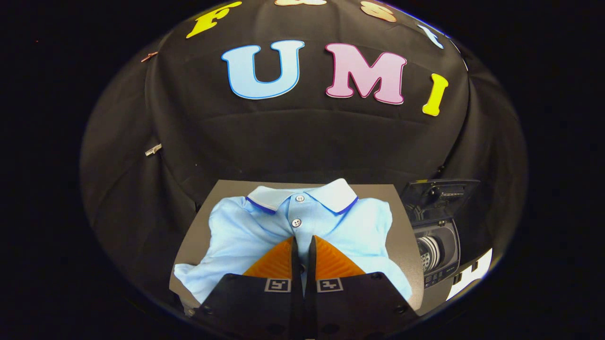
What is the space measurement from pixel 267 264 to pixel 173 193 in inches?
36.67

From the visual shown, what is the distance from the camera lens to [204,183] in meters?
0.81

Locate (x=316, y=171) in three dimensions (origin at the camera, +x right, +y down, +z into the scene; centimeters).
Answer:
(6.1, -3.0, 85.9)

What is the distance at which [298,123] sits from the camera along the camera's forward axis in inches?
25.48

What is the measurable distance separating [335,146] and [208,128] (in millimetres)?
627

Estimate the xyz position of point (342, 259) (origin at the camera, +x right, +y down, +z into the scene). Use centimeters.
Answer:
(2.7, 7.1, 9.7)

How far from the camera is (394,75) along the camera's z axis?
0.45 metres

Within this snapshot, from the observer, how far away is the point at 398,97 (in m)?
0.54

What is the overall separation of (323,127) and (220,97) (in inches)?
19.30

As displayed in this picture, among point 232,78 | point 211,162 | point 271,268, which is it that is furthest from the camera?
point 211,162

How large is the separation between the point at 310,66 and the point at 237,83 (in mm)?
298

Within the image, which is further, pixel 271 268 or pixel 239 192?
pixel 239 192

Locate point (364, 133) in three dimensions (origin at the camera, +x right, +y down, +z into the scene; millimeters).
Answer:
(287, -242, 695)

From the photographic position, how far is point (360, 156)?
79.4 cm

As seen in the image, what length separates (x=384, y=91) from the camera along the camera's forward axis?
0.53 metres

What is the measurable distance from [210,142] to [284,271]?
0.78m

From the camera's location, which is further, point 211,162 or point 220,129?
point 211,162

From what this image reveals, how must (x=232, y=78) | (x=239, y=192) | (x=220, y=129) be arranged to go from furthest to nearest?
1. (x=220, y=129)
2. (x=232, y=78)
3. (x=239, y=192)

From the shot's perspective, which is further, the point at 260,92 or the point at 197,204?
the point at 197,204

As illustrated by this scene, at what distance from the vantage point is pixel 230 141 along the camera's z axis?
0.67m

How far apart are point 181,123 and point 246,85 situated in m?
0.39

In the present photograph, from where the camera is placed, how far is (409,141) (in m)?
0.71

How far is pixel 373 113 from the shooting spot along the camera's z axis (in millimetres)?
616
